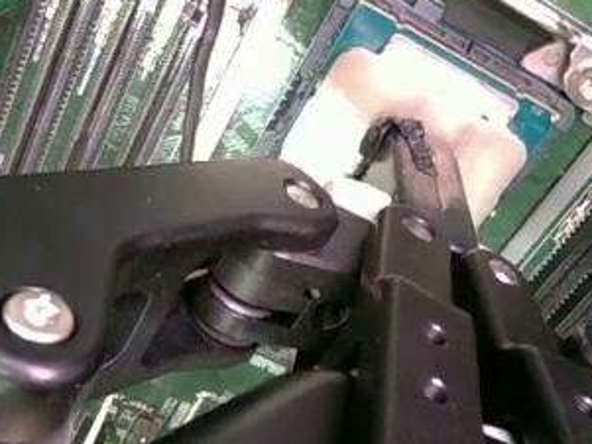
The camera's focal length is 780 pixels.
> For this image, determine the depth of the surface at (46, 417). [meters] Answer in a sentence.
The distance between the lens and the surface at (46, 417) is 0.073 metres.
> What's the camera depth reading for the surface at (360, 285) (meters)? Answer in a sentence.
Relative to the camera, the surface at (360, 285) sits at a depth of 0.112 metres.
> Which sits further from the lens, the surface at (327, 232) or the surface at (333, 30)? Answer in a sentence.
From the camera's viewpoint, the farther of the surface at (333, 30) and the surface at (327, 232) is the surface at (333, 30).
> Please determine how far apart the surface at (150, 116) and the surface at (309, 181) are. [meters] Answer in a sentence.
In the real scene, the surface at (150, 116) and the surface at (309, 181) are separated by 0.054 metres, point to point.
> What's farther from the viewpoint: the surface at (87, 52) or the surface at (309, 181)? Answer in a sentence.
Of the surface at (87, 52) and the surface at (309, 181), the camera is farther from the surface at (87, 52).
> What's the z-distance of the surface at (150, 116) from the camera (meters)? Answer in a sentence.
Measured from the camera, the surface at (150, 116) is 0.163 metres away.
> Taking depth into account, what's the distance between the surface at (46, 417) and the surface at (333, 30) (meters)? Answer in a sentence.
Taking depth into account, the surface at (46, 417) and the surface at (333, 30) are 0.097 metres apart.
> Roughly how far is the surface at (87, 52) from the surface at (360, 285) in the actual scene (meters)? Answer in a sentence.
The distance of the surface at (87, 52) from the surface at (360, 285) is about 0.079 metres.
